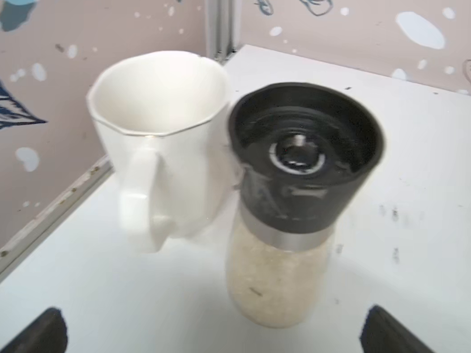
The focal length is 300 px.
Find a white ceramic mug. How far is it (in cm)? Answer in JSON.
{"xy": [157, 100], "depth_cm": 22.0}
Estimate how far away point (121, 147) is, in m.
0.161
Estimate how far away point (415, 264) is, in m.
0.214
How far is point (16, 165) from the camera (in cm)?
27.7
